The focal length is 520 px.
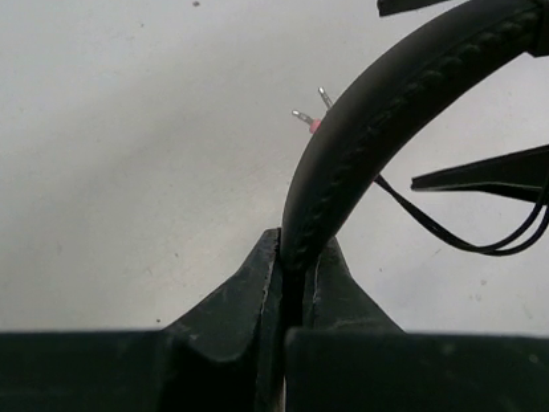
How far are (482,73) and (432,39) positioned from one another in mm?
12

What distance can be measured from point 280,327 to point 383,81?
0.053 metres

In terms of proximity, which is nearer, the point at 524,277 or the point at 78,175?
the point at 78,175

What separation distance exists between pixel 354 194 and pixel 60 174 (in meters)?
0.377

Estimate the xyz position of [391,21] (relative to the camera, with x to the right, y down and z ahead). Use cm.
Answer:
(12.3, -19.3, 52.8)

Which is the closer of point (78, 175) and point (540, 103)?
point (78, 175)

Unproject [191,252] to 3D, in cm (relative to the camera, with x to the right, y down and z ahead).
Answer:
(-6.7, 3.7, 43.5)

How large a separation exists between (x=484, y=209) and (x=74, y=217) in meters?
0.368

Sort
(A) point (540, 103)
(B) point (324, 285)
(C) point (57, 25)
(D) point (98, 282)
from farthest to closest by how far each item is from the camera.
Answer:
(A) point (540, 103)
(C) point (57, 25)
(D) point (98, 282)
(B) point (324, 285)

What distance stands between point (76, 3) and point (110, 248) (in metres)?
0.223

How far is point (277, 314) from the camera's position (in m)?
0.103

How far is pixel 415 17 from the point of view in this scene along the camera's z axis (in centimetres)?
53.5

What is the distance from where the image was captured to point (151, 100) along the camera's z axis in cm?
46.1

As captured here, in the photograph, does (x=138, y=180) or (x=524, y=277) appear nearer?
(x=138, y=180)

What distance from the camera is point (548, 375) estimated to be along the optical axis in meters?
0.032

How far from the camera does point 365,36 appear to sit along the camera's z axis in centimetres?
51.7

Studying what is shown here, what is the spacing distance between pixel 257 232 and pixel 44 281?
0.550ft

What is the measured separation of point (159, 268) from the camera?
42.8 centimetres

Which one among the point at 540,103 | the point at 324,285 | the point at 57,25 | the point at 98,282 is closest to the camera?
the point at 324,285

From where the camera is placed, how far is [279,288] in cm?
10.6

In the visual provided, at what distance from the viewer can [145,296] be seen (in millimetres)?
421

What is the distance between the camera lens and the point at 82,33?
0.464 metres

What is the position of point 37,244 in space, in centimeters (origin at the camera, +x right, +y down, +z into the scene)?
(-18.0, 2.9, 41.6)
